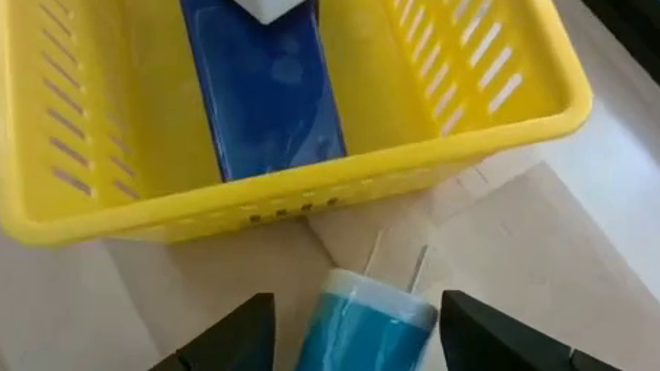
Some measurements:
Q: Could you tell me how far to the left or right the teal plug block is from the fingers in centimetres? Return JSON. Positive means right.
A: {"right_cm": -0.2}
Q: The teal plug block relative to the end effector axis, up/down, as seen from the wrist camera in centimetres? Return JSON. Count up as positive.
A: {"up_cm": -0.5}
